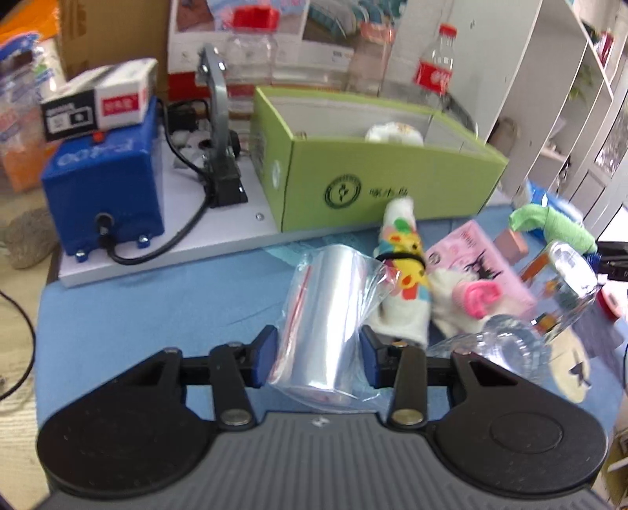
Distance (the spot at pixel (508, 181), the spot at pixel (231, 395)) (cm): 92
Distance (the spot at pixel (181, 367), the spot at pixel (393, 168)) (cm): 23
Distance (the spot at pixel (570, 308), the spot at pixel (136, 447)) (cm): 29
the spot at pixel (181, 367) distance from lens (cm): 8
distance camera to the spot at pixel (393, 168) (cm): 25
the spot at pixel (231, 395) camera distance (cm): 7
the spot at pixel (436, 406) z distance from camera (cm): 19
